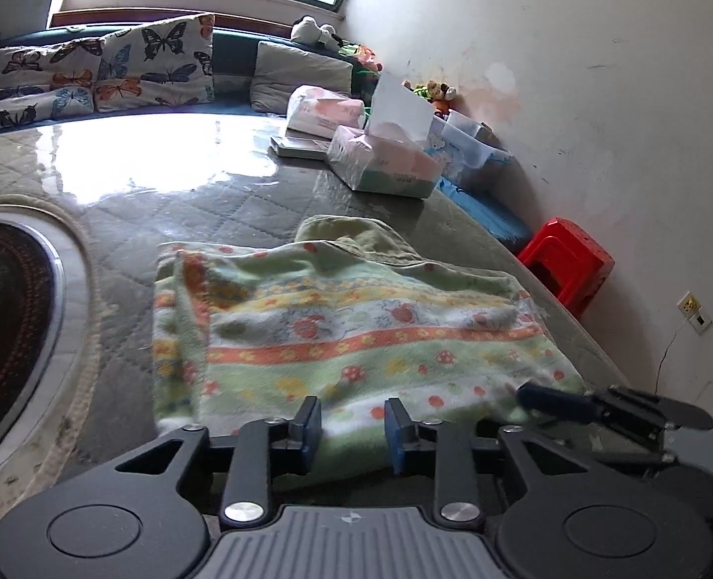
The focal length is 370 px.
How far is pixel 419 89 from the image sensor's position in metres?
1.904

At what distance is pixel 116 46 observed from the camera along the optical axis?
3.719ft

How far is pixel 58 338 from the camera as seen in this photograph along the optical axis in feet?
0.527

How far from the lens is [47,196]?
9.23 inches

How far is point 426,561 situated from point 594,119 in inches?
72.67

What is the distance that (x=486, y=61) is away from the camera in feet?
5.429

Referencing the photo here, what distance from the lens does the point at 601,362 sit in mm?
358

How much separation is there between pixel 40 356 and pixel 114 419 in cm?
6.5

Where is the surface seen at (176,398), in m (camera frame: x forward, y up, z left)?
(0.158, -0.052, 0.087)

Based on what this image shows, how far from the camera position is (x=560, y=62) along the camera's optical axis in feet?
4.419

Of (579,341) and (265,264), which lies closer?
(265,264)

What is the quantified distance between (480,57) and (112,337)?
215.5cm

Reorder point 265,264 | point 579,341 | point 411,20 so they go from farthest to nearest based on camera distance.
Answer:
point 411,20, point 579,341, point 265,264

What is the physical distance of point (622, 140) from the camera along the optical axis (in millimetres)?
1217

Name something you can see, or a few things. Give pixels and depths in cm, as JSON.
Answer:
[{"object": "tissue pack", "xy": [325, 111], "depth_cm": 52.7}, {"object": "olive green cloth", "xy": [356, 237], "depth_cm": 31.0}, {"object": "tissue box", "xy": [385, 160], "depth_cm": 41.2}, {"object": "quilted table", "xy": [161, 216], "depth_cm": 26.8}, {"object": "red stool", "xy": [569, 265], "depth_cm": 123.5}]

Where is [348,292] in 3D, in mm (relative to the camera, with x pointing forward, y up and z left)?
(244, -2, 5)

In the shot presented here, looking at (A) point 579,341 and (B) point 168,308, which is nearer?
(B) point 168,308

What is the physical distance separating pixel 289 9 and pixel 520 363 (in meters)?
2.912
